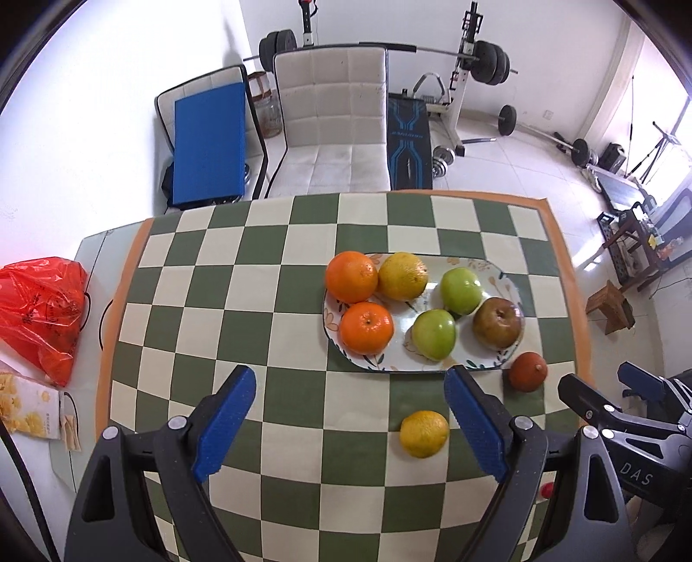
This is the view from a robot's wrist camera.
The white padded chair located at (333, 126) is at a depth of 0.847 meters.
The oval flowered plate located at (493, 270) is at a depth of 0.335 meters.
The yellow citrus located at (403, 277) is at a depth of 0.295 meters.
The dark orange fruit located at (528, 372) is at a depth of 0.258 meters.
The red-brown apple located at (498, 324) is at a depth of 0.267 meters.
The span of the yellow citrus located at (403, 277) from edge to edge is 0.060 meters.
